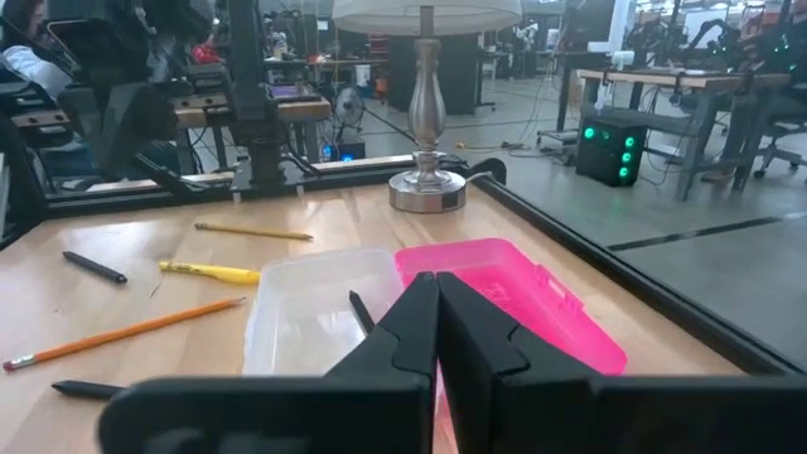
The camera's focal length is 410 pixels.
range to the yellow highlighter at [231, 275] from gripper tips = 40.1 cm
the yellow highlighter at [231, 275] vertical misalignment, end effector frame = 15.5 cm down
